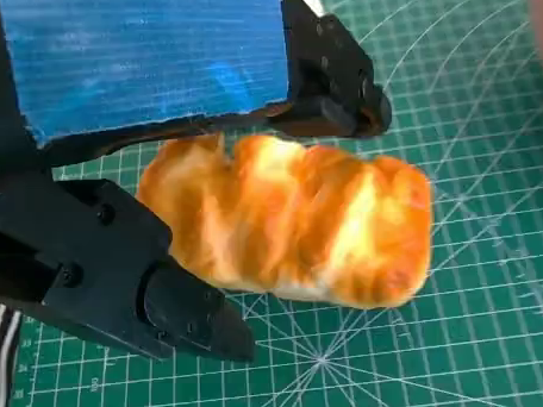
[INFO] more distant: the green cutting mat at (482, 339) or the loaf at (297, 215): green cutting mat
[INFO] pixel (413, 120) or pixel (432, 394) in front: pixel (432, 394)
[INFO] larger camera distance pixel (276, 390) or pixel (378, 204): pixel (276, 390)
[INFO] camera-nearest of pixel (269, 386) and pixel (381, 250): pixel (381, 250)
